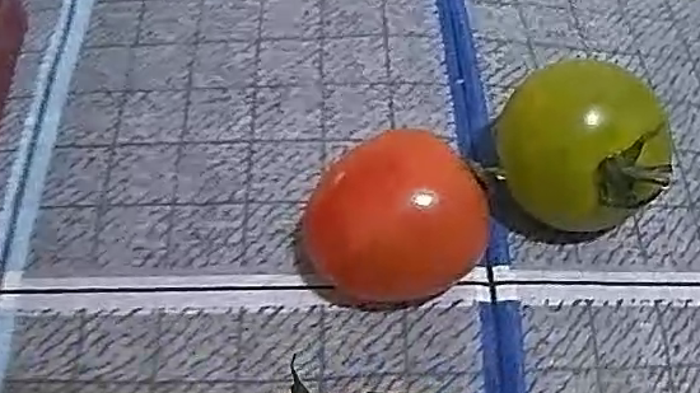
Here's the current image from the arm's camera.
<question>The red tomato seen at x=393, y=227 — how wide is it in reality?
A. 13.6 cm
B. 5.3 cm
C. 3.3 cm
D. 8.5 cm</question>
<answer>C. 3.3 cm</answer>
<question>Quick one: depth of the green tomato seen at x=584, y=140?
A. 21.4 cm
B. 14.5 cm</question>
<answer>B. 14.5 cm</answer>
